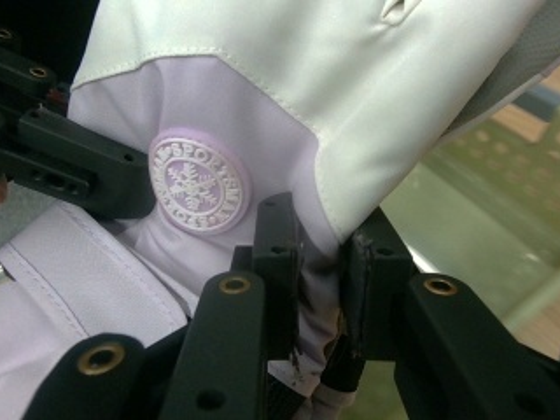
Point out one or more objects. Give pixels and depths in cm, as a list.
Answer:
- glove [328, 97]: 8.4 cm
- round snowflake badge [196, 182]: 11.0 cm

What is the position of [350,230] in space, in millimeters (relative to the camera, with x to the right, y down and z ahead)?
(17, 5, 90)

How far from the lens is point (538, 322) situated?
0.225 m

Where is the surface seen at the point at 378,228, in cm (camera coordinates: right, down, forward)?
(2.2, 0.4, 8.7)

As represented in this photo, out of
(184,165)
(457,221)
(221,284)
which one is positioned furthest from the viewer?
(457,221)

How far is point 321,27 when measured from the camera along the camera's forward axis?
3.15 inches

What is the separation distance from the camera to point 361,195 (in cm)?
8.6

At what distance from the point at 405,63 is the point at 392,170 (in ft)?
0.072

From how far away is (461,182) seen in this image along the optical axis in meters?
0.284

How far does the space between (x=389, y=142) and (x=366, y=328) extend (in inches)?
1.54

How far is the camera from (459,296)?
0.219 feet

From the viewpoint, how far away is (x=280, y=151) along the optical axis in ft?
0.304

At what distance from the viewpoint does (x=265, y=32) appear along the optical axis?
0.268ft

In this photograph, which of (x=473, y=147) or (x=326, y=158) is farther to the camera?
(x=473, y=147)

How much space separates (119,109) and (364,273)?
9.2 cm

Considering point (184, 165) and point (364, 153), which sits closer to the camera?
point (364, 153)

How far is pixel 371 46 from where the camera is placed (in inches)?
3.10
